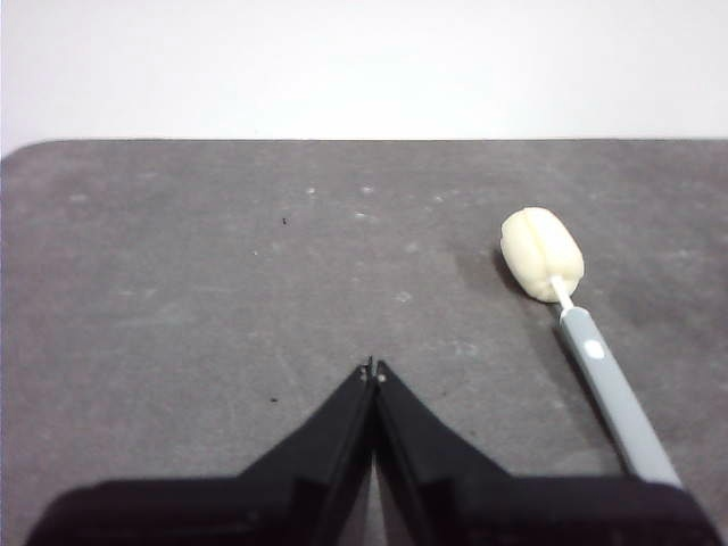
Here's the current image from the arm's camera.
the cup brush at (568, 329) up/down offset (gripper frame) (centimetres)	down by 8.1
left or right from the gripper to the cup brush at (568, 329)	right
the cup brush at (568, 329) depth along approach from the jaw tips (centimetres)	19.0
